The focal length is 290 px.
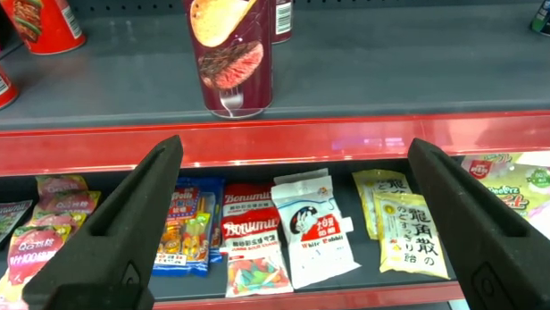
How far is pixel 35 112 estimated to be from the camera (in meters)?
0.276

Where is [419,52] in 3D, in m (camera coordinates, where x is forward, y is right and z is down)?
(0.369, 0.179, -0.128)

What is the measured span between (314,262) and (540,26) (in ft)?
1.689

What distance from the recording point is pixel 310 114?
27.4 cm

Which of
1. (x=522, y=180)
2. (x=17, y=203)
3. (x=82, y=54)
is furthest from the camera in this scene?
(x=17, y=203)

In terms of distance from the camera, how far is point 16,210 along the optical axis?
70.1cm

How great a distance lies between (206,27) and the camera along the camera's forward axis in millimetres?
213

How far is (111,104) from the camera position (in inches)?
11.13

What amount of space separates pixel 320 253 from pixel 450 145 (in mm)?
383

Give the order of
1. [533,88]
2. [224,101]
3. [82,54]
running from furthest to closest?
[82,54], [533,88], [224,101]

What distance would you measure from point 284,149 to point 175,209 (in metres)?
0.465

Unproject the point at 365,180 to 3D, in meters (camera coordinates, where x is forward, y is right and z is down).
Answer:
(0.739, 0.225, 0.063)

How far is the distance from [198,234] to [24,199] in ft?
1.596

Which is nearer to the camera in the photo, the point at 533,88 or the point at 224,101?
the point at 224,101

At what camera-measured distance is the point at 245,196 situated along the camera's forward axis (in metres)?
0.704

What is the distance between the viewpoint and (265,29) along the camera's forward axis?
222 mm

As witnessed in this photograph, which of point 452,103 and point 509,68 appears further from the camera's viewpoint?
point 509,68

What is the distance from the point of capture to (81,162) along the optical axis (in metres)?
0.267

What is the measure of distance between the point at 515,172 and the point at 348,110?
46.0cm

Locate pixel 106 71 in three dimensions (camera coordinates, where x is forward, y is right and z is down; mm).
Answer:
(337, -195, -97)

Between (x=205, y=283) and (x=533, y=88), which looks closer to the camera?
(x=533, y=88)

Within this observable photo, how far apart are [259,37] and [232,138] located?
8.9 cm

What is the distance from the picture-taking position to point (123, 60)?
357mm
